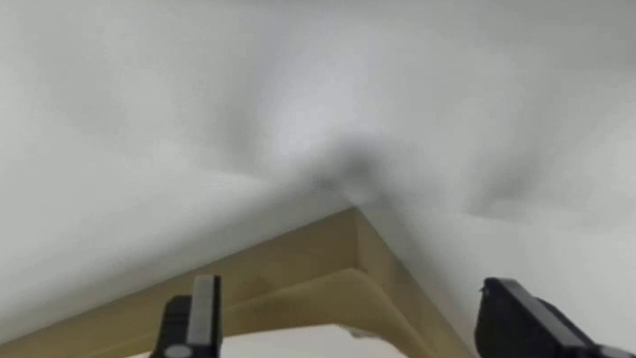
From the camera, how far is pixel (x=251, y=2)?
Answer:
Approximately 13.7 centimetres
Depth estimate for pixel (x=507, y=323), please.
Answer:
Approximately 15.1 centimetres
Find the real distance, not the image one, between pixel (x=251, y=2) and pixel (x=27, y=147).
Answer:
Approximately 8.0 centimetres
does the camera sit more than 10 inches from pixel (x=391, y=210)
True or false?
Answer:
False
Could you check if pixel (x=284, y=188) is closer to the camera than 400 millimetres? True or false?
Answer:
True
